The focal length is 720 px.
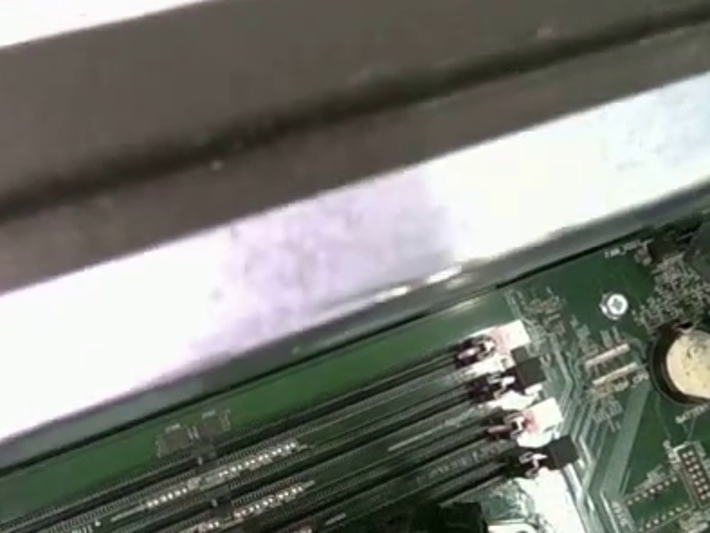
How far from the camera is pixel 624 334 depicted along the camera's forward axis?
201mm

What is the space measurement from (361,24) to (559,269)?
174 mm

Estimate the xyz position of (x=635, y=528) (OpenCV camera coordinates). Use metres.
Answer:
(0.076, 0.071, 0.189)

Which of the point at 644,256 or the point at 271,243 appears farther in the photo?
the point at 644,256

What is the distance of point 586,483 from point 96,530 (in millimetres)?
124

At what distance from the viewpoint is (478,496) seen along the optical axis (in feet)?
0.606

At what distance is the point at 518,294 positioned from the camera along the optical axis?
0.653 ft

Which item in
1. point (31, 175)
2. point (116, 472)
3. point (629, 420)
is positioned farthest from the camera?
point (629, 420)

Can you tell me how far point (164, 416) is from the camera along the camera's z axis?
177mm

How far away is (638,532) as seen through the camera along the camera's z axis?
0.618ft

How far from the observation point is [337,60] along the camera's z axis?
3.8 cm

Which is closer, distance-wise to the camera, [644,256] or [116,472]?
[116,472]

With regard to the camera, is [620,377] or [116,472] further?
[620,377]

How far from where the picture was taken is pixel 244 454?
177 millimetres

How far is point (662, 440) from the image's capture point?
0.641 feet

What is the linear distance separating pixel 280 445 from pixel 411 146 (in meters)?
0.150

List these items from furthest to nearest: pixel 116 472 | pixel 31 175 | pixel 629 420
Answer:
pixel 629 420, pixel 116 472, pixel 31 175

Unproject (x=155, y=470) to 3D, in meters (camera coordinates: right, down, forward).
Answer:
(-0.047, 0.049, 0.174)

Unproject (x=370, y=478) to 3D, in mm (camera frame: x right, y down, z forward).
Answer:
(4, 53, 180)

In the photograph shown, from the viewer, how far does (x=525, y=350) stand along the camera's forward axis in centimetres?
17.8

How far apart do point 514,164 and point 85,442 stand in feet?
0.521

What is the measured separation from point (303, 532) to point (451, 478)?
0.039 metres

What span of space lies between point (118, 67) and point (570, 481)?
18.1 cm
